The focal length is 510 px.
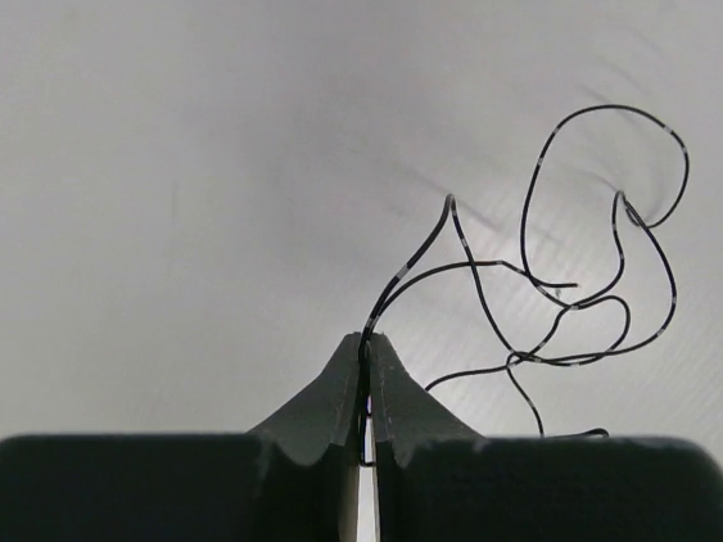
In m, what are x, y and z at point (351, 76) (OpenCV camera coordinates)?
(-0.005, -0.082, 0.215)

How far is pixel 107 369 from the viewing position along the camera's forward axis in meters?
0.262

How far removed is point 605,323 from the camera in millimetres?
235

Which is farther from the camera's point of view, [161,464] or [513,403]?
[513,403]

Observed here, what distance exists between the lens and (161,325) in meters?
0.253

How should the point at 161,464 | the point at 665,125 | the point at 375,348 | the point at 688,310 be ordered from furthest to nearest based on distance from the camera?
the point at 688,310, the point at 665,125, the point at 375,348, the point at 161,464

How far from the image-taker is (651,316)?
233mm

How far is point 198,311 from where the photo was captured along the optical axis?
24.9 cm

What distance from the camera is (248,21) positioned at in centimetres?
21.3

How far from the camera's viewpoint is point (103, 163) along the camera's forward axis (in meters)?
0.234

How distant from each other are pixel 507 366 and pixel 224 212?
15.5cm

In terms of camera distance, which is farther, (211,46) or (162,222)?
(162,222)

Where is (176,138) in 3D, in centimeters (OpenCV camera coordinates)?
(-8.4, -6.0, 22.7)

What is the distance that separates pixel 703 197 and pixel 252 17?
0.208 metres

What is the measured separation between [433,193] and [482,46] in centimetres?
6.3

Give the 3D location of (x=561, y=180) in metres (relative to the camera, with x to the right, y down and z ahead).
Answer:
(0.087, -0.039, 0.220)

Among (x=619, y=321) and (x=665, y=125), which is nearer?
(x=665, y=125)

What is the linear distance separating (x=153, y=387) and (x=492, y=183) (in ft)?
0.655

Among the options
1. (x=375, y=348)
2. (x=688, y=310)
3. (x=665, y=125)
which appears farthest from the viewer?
(x=688, y=310)

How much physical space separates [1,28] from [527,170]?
240 millimetres

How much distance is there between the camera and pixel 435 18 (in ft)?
0.678

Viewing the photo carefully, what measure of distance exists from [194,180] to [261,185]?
0.102 ft

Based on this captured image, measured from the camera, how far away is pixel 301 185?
22.9 cm
